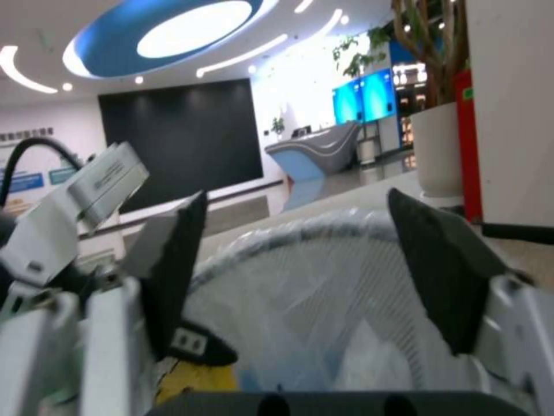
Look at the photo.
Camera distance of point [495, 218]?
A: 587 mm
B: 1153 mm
B
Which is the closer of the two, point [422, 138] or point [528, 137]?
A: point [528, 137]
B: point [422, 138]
A
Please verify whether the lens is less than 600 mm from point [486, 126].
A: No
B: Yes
A
